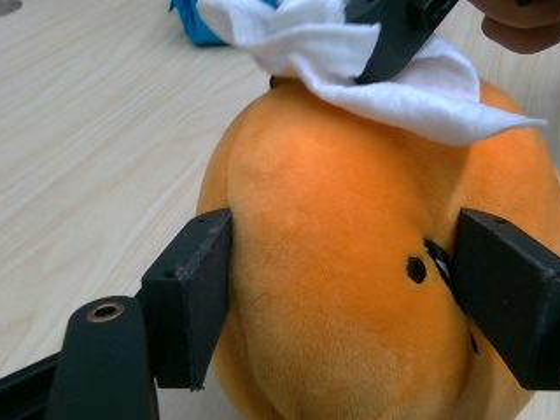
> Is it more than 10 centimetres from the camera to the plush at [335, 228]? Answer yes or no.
no
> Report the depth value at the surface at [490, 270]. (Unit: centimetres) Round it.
Somewhere near 8 centimetres.
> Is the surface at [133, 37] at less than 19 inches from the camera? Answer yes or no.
yes
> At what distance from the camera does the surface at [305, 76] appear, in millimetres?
The depth is 95 millimetres.
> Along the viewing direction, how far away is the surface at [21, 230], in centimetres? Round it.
20 centimetres.
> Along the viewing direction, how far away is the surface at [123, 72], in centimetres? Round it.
About 30 centimetres.
